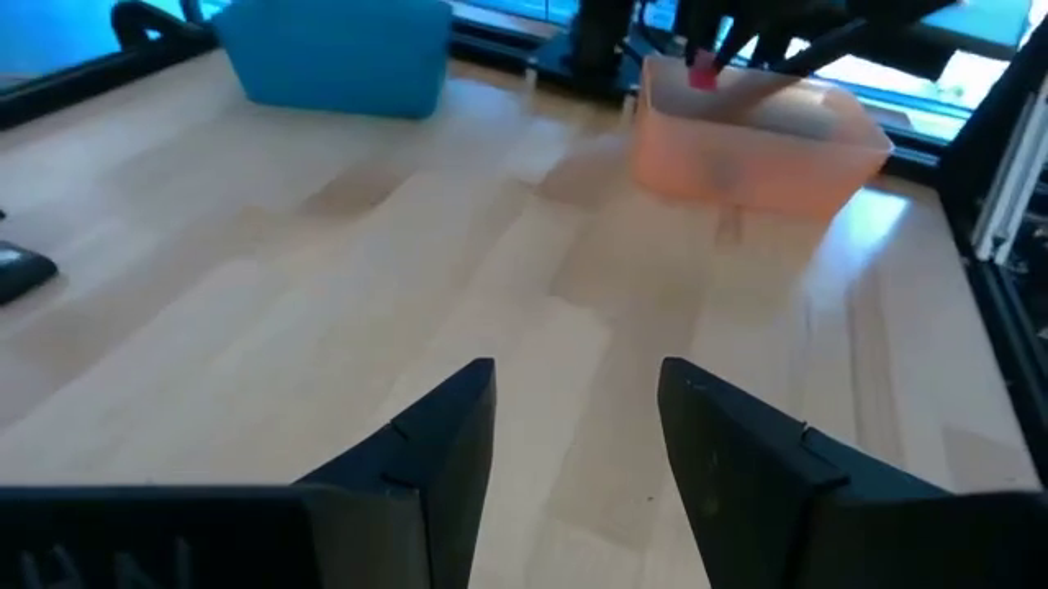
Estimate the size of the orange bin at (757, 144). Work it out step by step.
True size: about 18.9 cm
Edge pixels: (636, 121), (885, 161)
Size in the image = sqrt((885 - 636)^2 + (161 - 121)^2) = 252 px
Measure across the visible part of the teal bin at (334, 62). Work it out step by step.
True size: about 18.2 cm
Edge pixels: (230, 59), (446, 59)
Size in the image = 446 - 230 = 216 px
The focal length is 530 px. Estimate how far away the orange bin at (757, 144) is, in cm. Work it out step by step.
Distance = focal length * true size / size in the image = 530 * 18.9 / 252 = 39.8 cm
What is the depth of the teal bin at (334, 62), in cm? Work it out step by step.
Distance = focal length * true size / size in the image = 530 * 18.2 / 216 = 44.7 cm
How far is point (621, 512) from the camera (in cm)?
24.4
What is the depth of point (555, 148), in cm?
48.0
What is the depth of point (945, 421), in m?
0.305
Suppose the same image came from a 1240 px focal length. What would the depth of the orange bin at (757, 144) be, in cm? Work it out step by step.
Distance = focal length * true size / size in the image = 1240 * 18.9 / 252 = 93.0 cm
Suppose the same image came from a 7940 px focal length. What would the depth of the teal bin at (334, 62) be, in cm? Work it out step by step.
Distance = focal length * true size / size in the image = 7940 * 18.2 / 216 = 669.0 cm
